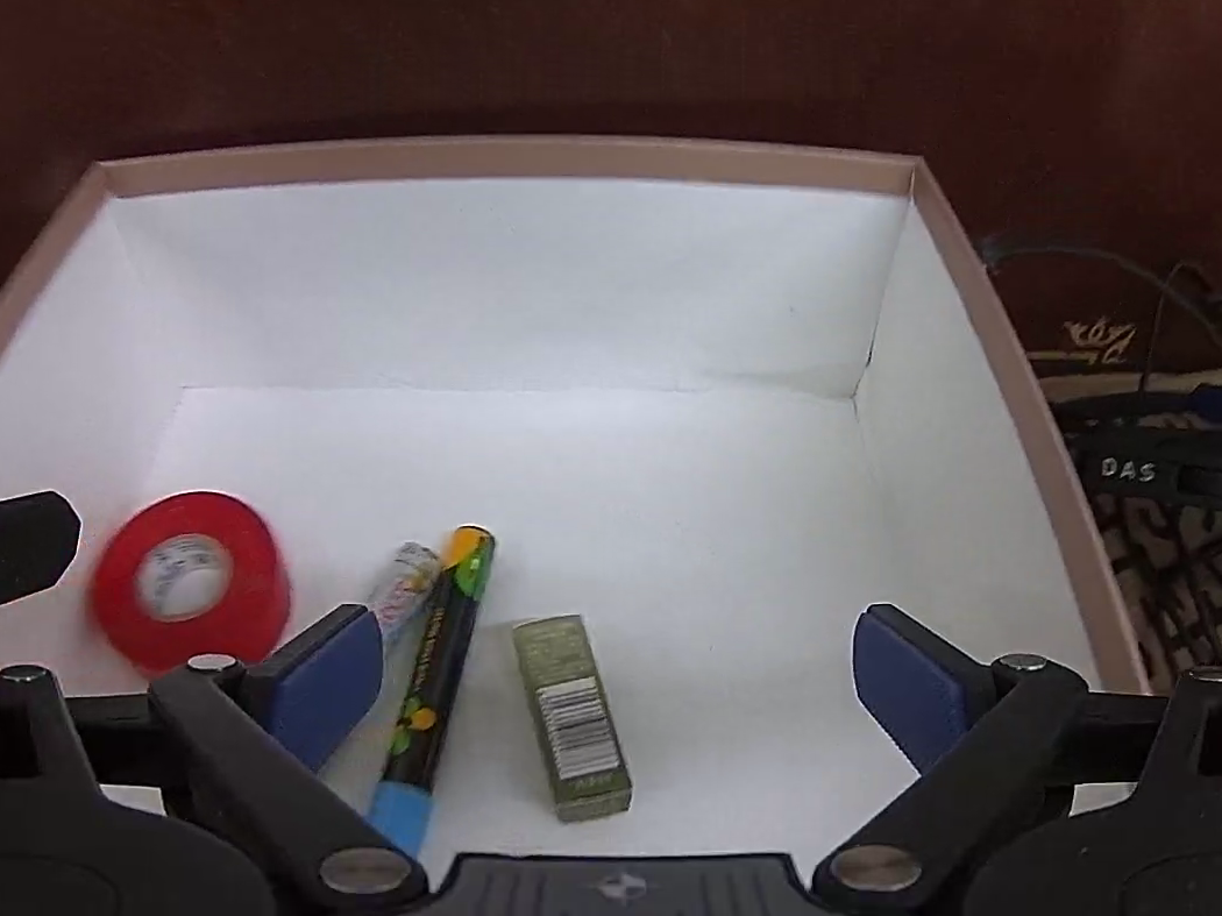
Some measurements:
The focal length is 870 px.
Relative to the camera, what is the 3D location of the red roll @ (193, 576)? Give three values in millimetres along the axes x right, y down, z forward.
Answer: (-150, 59, 274)
